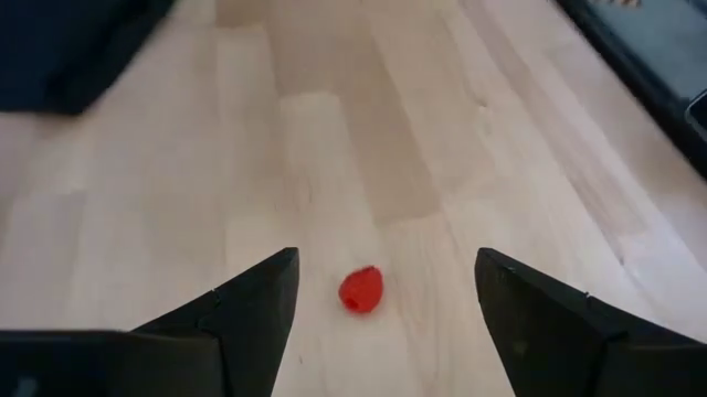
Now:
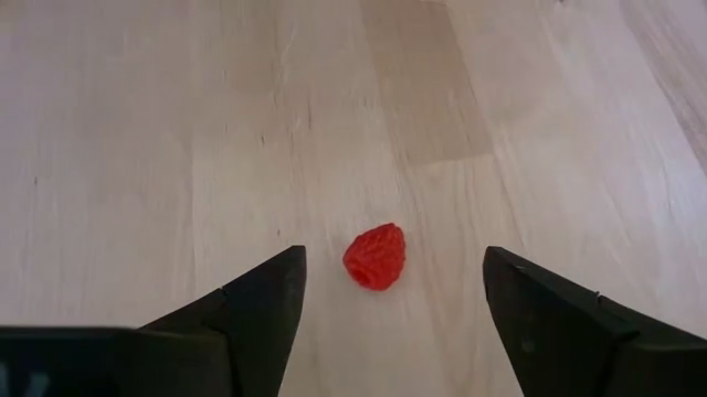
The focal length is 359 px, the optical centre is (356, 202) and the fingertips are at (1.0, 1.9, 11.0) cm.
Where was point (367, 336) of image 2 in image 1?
[357, 349]
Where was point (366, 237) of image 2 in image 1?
[353, 275]
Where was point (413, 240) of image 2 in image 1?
[389, 279]
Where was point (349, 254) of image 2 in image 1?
[342, 288]
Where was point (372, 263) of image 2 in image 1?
[358, 293]
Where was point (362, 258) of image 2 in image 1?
[350, 290]
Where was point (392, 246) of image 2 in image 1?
[373, 281]
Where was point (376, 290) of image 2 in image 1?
[362, 313]
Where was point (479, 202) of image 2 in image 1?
[436, 249]
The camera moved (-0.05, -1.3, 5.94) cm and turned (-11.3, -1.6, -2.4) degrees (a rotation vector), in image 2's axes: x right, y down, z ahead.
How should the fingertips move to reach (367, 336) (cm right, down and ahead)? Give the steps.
Match in image 1: (357, 349)
Lens distortion: small
With the camera's turn undone = (357, 349) rotated by (11.3, 1.6, 2.4) degrees = (362, 272)
Shift in y = 272 - 336 = -64 px
Pixels from centre = 272 - 202 = 70 px
Depth = (focal length * move down - pixels from centre * move ahead) / shift = (359 * (-1.3) - 70 * 5.94) / (-64) = (-466.7 - 415.8) / (-64) = -882.5 / (-64) = 13.8 cm
Right of the camera = (x - centre x) * depth / focal length = (367 - 356) * 13.8 / 359 = 0.4 cm
Down from the camera = (y - centre y) * depth / focal length = (336 - 202) * 13.8 / 359 = 5.2 cm
Offset = (right, down, depth) - fingertips = (0.4, 5.2, 13.8) - (1.0, 1.9, 11.0) = (-0.6, 3.3, 2.8) cm
Between the fingers? no
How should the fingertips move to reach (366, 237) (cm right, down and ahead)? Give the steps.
Match in image 1: (353, 275)
Lens distortion: small
With the camera's turn undone = (353, 275) rotated by (11.3, 1.6, 2.4) degrees = (361, 203)
Shift in y = 203 - 237 = -34 px
Pixels from centre = 203 - 202 = 1 px
Depth = (focal length * move down - pixels from centre * move ahead) / shift = (359 * (-1.3) - 1 * 5.94) / (-34) = (-466.7 - 5.94) / (-34) = -472.64 / (-34) = 13.9 cm
Right of the camera = (x - centre x) * depth / focal length = (366 - 356) * 13.9 / 359 = 0.4 cm
Down from the camera = (y - centre y) * depth / focal length = (237 - 202) * 13.9 / 359 = 1.4 cm
Offset = (right, down, depth) - fingertips = (0.4, 1.4, 13.9) - (1.0, 1.9, 11.0) = (-0.6, -0.5, 2.9) cm
Between the fingers? no
